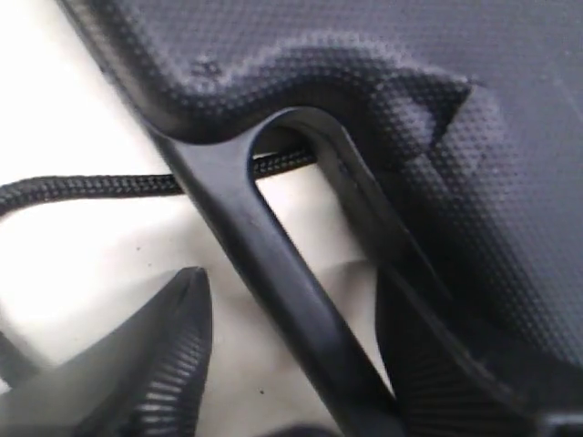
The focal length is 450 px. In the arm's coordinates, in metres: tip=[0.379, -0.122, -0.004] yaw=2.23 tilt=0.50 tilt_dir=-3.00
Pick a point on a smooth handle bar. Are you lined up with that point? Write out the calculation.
Smooth handle bar: pixel (272, 273)
Going straight down, the gripper lands at: (296, 317)
Error right in the image ≈ -0.012 m
Error up in the image ≈ 0.014 m
Image right, in the arm's axes = (cos(yaw), sin(yaw)) = (cos(2.23), sin(2.23)) = (-0.612, 0.790)
Image up, in the arm's axes = (-sin(yaw), cos(yaw)) = (-0.790, -0.612)
Move = error right × image right + error up × image up = -0.012 × (-0.612, 0.790) + 0.014 × (-0.790, -0.612) = (-0.004, -0.018) m
Goal = tip + move = (0.379, -0.122) + (-0.004, -0.018) = (0.375, -0.140) m
Length of the move = √((-0.004)² + (-0.018)²) = 0.018 m
Lined up (within 0.02 m)? 0.018 < 0.02, so yes
